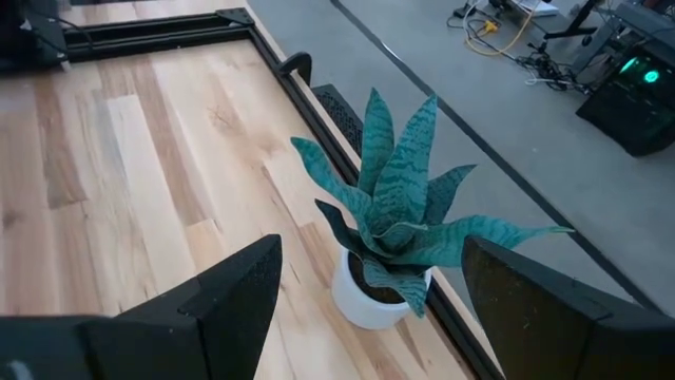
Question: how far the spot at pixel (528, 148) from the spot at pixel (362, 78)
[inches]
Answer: 41.1

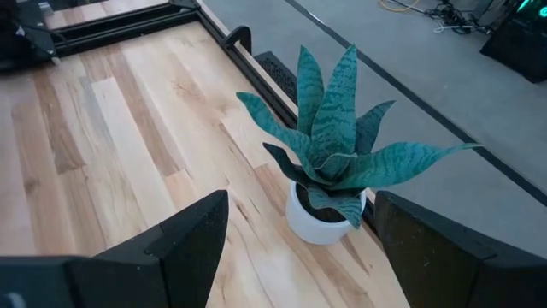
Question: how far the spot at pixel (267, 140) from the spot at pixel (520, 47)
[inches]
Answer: 93.8

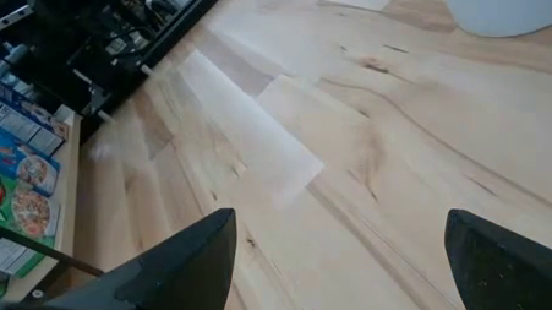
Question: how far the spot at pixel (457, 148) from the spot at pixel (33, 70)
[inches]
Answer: 37.8

